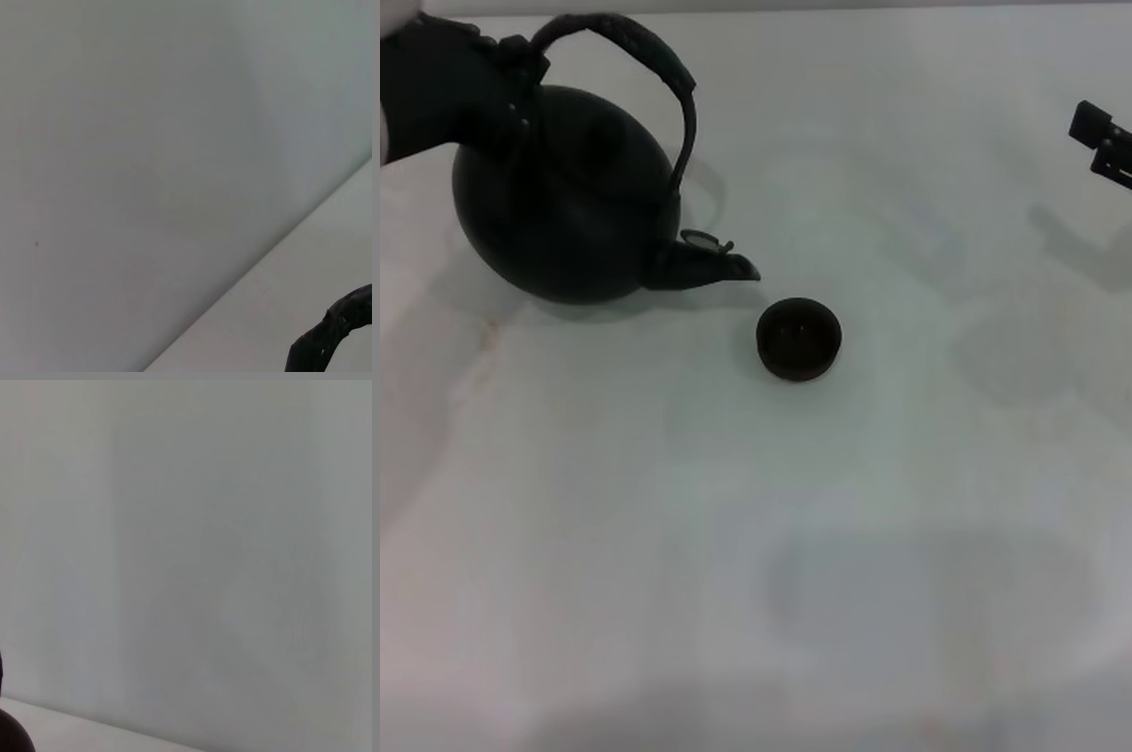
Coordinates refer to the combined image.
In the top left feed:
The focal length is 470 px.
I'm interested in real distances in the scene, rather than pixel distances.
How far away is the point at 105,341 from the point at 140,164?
0.510ft

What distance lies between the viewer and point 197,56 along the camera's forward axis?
0.386 metres

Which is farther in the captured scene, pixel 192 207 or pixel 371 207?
pixel 371 207

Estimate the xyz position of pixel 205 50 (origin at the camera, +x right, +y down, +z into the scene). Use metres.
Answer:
(0.015, -0.111, 0.390)

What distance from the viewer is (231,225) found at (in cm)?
47.1

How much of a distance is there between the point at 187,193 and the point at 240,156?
0.069 meters

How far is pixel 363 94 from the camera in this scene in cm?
55.4

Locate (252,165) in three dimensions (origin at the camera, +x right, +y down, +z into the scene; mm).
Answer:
(65, -20, 466)

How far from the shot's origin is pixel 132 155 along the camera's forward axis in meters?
0.370

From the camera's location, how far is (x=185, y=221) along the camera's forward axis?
1.402 ft

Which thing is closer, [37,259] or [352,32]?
[37,259]

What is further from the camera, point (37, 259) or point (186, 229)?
point (186, 229)

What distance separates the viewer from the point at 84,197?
1.149 feet

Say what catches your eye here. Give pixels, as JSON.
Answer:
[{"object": "handle", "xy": [367, 309]}]

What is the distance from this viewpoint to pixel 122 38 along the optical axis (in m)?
0.339

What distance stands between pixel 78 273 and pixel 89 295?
0.080ft

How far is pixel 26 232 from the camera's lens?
327mm

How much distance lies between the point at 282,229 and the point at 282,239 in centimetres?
1.3
